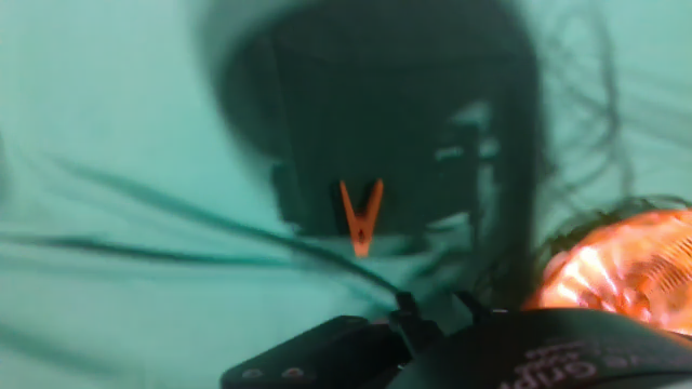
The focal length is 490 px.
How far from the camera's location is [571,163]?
36.0cm

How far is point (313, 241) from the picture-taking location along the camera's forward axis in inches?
13.98

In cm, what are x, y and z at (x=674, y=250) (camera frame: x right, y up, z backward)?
(24.9, -4.1, -38.1)

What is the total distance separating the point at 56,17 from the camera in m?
0.286

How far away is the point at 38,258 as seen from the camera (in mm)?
332

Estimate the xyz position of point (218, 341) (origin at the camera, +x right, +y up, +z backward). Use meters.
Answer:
(-0.102, -0.110, -0.373)

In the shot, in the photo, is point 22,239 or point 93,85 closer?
point 93,85

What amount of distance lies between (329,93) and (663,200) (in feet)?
0.895

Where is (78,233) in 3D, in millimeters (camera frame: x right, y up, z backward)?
(-184, -25, -330)

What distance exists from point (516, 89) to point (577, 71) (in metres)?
0.044

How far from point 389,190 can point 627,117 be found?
0.179 m

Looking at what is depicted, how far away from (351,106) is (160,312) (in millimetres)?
204

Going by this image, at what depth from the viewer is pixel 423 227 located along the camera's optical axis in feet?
1.191

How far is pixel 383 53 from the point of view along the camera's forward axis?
0.316m

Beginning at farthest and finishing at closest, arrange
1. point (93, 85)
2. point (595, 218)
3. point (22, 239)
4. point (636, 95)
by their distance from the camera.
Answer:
point (595, 218) > point (636, 95) > point (22, 239) > point (93, 85)

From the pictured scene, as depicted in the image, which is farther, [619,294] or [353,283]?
[619,294]

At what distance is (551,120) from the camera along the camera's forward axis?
1.136ft

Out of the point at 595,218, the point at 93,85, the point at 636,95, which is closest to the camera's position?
the point at 93,85

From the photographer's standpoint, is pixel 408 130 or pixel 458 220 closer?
pixel 408 130

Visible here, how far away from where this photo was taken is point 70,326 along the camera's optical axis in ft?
1.153

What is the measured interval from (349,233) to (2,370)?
0.270 m

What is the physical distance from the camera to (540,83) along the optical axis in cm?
33.6

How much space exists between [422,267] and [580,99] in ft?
0.539
